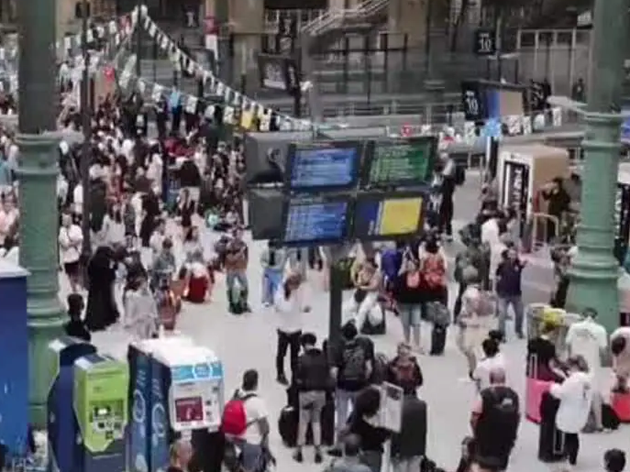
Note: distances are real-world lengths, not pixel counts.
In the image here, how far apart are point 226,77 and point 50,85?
31.3 meters

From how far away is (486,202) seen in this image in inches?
1151

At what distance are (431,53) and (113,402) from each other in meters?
37.9

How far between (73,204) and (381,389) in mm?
14160

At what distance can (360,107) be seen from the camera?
48701 millimetres

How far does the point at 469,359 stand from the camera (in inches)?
767

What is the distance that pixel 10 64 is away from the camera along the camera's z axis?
132 ft

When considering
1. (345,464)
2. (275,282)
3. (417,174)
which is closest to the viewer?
(345,464)

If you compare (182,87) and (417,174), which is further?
(182,87)

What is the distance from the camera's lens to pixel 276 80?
150ft

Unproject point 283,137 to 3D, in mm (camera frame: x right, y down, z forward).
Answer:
(-408, -1273, 20151)

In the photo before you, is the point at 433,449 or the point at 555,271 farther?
the point at 555,271

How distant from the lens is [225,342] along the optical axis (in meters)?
21.0

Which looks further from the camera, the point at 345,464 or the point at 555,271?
the point at 555,271

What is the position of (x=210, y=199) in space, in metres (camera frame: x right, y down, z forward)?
(-1.98, -0.69, 29.42)

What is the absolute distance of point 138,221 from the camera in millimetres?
27997

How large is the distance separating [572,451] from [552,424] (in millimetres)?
465

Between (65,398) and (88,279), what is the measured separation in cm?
717

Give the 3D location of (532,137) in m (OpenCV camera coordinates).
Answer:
(5.78, -2.62, 42.66)

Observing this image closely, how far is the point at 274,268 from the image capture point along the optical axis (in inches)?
891

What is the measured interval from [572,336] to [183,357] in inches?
219

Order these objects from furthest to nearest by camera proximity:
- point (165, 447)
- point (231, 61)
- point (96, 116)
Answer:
1. point (231, 61)
2. point (96, 116)
3. point (165, 447)

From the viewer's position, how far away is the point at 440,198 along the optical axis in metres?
29.8
